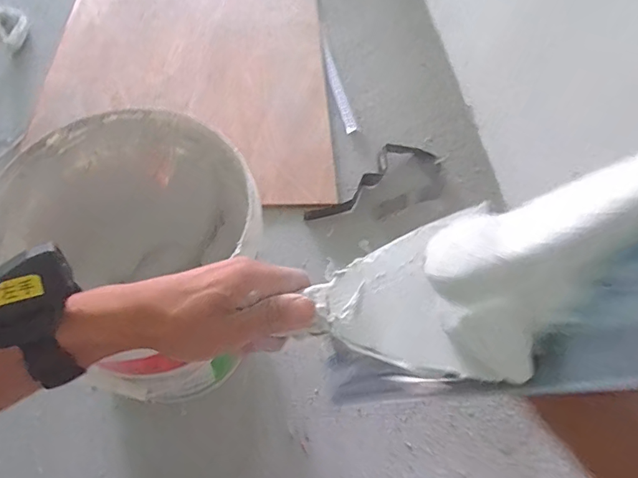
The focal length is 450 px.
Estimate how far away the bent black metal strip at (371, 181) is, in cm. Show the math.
Edges: (304, 213), (442, 190)
Actual span ≈ 29.3 cm
Span in the image = √((442 - 304)² + (213 - 190)²) = 140 px
Distance = focal length × actual span / span in the image = 450 × 29.3 / 140 = 94.2 cm
